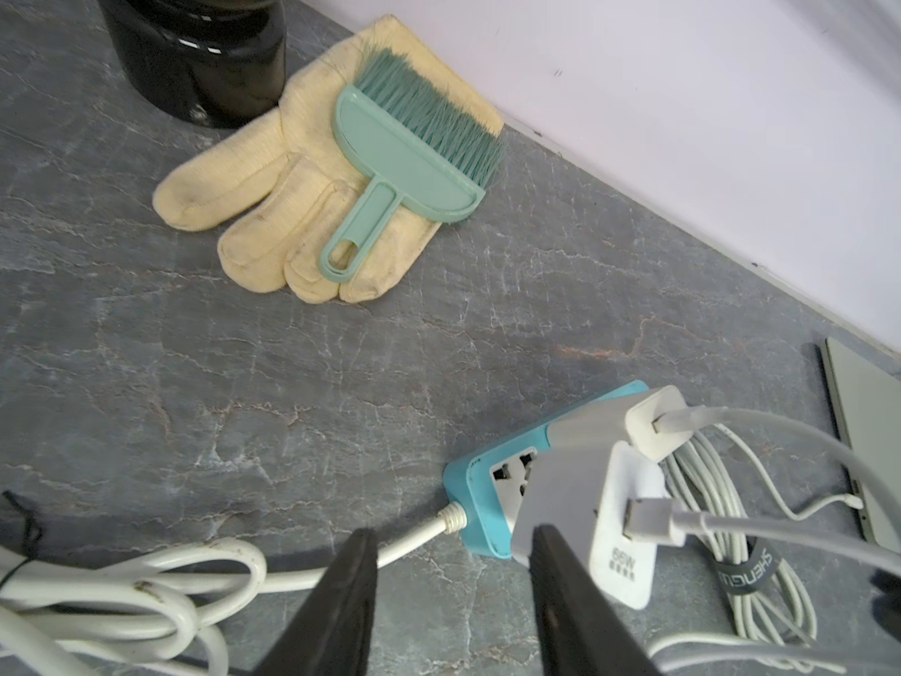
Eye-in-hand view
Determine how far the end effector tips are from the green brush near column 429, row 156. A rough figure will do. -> 25 cm
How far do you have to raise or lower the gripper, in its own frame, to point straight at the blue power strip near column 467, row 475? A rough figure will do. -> 7 cm down
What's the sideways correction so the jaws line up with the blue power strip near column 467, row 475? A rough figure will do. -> 1 cm right
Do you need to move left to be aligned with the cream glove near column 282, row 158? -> yes
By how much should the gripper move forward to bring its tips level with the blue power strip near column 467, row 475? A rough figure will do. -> 9 cm
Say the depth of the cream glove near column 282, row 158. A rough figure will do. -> 24 cm
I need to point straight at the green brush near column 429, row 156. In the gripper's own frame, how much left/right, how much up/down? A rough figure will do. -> 1 cm left, then 7 cm up
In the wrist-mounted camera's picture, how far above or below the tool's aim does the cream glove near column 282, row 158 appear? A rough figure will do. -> 7 cm up
